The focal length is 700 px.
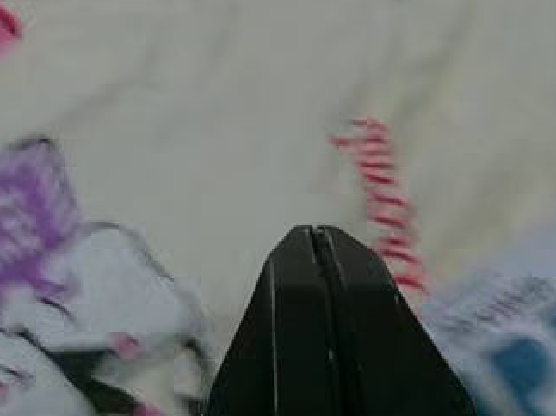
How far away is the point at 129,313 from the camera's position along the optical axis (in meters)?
0.324

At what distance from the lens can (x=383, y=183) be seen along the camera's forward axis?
0.363 meters

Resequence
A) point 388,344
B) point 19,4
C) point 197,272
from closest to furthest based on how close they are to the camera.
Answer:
point 388,344, point 197,272, point 19,4

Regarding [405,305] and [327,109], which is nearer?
[405,305]

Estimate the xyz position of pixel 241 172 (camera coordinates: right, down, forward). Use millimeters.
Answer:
(-19, -18, 359)

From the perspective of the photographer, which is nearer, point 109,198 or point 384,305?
point 384,305

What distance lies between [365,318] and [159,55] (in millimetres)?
332

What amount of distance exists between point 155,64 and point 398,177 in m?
0.147

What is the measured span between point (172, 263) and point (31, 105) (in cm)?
12.0

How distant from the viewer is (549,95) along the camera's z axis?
15.23 inches

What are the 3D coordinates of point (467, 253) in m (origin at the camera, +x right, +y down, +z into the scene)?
(0.092, 0.022, 0.348)

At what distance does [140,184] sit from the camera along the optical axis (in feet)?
1.156

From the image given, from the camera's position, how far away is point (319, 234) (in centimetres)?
10.4

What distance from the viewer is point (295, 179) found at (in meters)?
0.360

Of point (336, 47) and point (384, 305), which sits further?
point (336, 47)

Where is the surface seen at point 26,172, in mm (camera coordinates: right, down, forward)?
(-128, -18, 351)

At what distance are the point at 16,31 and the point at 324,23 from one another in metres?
0.178

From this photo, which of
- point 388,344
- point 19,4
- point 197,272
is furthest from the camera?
point 19,4

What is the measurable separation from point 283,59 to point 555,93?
151mm

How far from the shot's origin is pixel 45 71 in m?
0.380

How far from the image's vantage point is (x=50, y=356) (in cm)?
31.7

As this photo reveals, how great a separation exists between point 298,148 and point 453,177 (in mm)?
82

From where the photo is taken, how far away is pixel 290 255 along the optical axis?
97 mm
